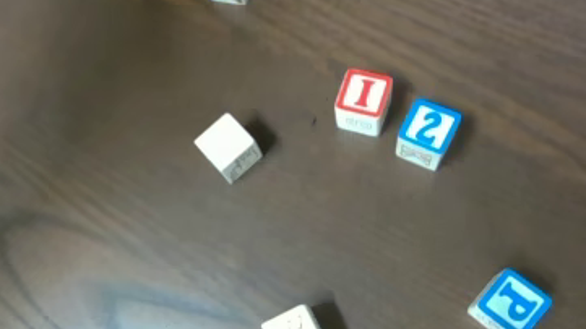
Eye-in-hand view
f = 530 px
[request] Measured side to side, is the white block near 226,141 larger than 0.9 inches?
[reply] yes
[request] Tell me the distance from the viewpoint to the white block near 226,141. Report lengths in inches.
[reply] approx. 13.7 inches
